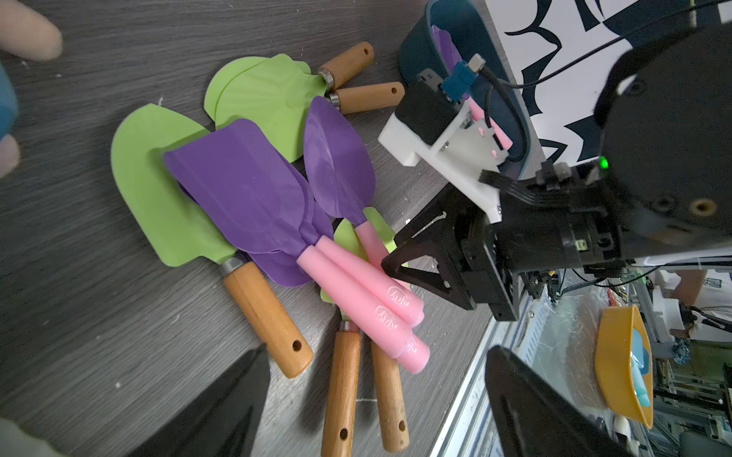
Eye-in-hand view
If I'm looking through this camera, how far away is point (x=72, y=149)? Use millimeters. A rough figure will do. 145 millimeters
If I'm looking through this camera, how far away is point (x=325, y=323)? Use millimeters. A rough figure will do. 219 millimeters
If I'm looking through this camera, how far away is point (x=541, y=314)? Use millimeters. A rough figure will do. 466 millimeters
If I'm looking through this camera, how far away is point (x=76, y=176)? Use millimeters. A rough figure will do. 144 millimeters
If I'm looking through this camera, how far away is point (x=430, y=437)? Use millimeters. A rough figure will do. 270 millimeters
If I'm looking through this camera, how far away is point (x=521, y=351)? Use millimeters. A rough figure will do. 403 millimeters
